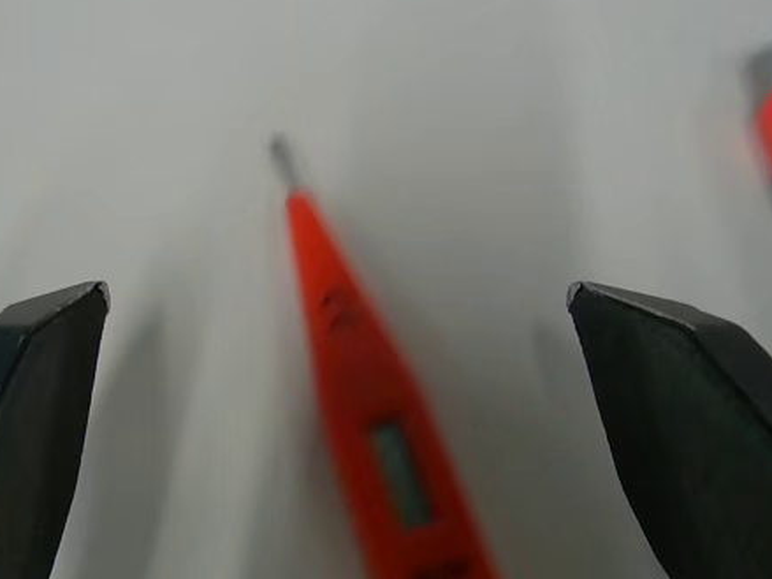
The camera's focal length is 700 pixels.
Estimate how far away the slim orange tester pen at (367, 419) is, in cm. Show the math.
True span ~ 1.7 cm
Edge pixels: (326, 437), (424, 397)
Apparent span = sqrt((424 - 326)**2 + (437 - 397)**2) = 106 px
Depth = focal length * true span / apparent span = 700 * 1.7 / 106 = 11.2 cm
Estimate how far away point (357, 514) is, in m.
0.103
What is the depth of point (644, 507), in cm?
8.2
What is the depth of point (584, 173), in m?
0.145
